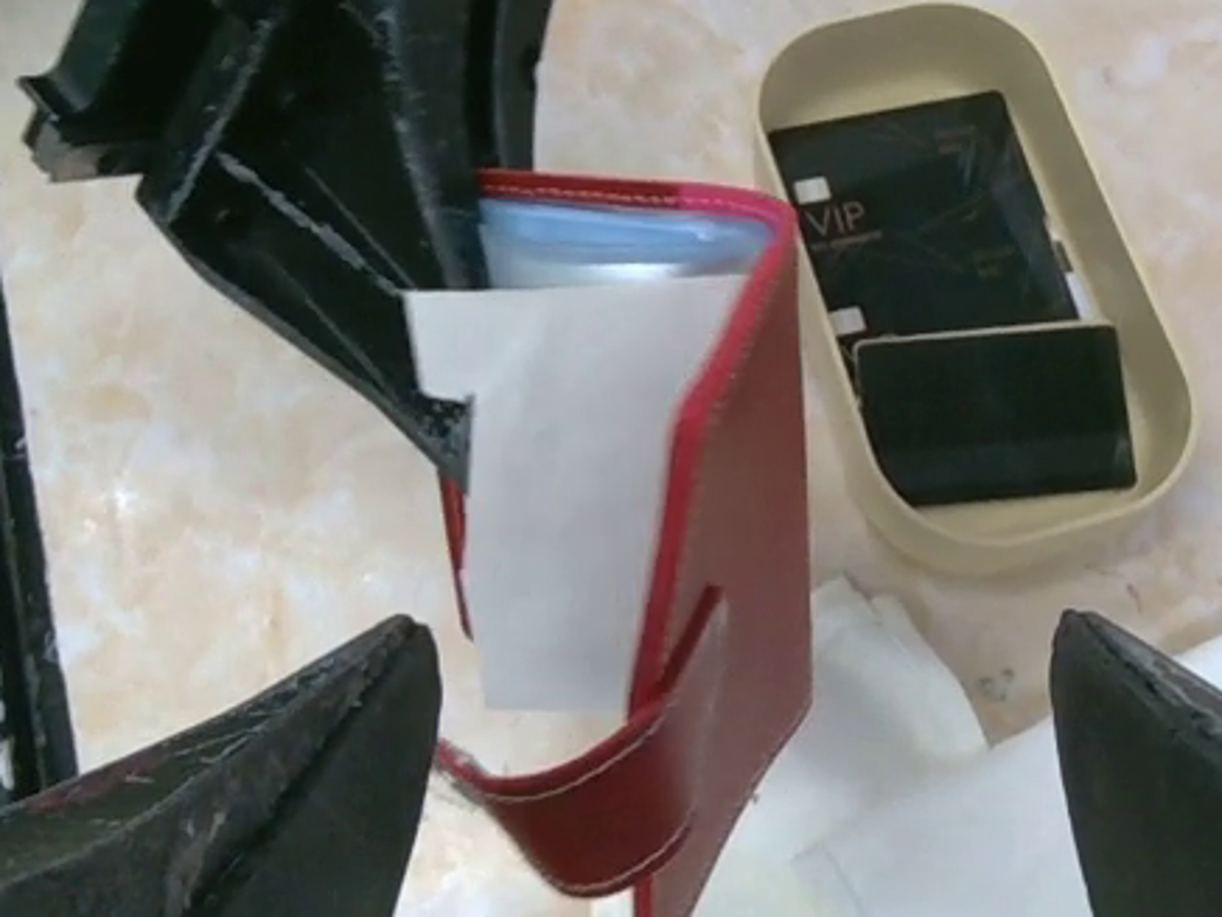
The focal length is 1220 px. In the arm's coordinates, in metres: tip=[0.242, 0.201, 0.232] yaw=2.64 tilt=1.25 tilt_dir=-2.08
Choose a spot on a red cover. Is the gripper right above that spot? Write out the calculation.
Red cover: pixel (615, 820)
Spot straight below the gripper: (723, 826)
Gap right in the image ≈ -0.019 m
Gap up in the image ≈ -0.016 m
Image right, in the arm's axes = (cos(yaw), sin(yaw)) = (cos(2.64), sin(2.64)) = (-0.877, 0.481)
Image up, in the arm's axes = (-sin(yaw), cos(yaw)) = (-0.481, -0.877)
Move = gap right * image right + gap up * image up = -0.019 * (-0.877, 0.481) + (-0.016) * (-0.481, -0.877) = (0.024, 0.005) m
New position = tip + move = (0.242, 0.201) + (0.024, 0.005) = (0.266, 0.206) m
Length of the move = sqrt(0.024^2 + 0.005^2) = 0.025 m
Lined up (within 0.02 m)? 0.025 >= 0.02, so no
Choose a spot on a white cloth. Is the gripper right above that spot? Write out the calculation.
White cloth: pixel (945, 881)
Spot straight below the gripper: (723, 826)
Gap right in the image ≈ 0.058 m
Gap up in the image ≈ -0.018 m
Image right, in the arm's axes = (cos(yaw), sin(yaw)) = (cos(2.64), sin(2.64)) = (-0.877, 0.481)
Image up, in the arm's axes = (-sin(yaw), cos(yaw)) = (-0.481, -0.877)
Move = gap right * image right + gap up * image up = 0.058 * (-0.877, 0.481) + (-0.018) * (-0.481, -0.877) = (-0.042, 0.044) m
New position = tip + move = (0.242, 0.201) + (-0.042, 0.044) = (0.200, 0.245) m
Length of the move = sqrt((-0.042)^2 + 0.044^2) = 0.061 m
Lined up (within 0.02 m)? 0.061 >= 0.02, so no
